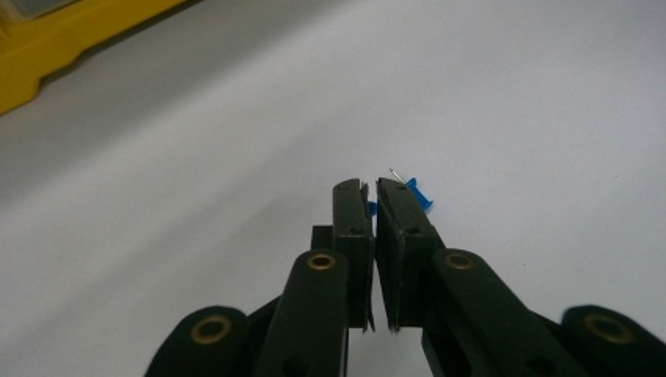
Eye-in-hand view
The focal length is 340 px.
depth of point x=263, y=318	0.07 meters.
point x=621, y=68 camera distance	0.17 meters.
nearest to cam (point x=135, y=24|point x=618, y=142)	Point x=618, y=142.
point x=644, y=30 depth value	0.18 meters.
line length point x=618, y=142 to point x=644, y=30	0.08 meters.
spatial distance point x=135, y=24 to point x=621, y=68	0.25 meters.
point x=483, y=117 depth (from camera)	0.16 meters.
